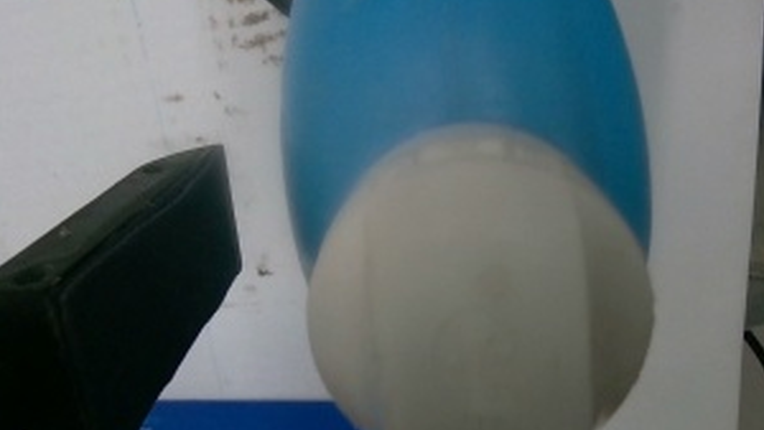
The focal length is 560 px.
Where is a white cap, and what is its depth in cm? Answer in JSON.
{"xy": [482, 293], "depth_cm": 3.6}
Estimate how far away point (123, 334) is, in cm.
7.9
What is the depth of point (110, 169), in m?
0.295
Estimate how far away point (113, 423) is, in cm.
7.6
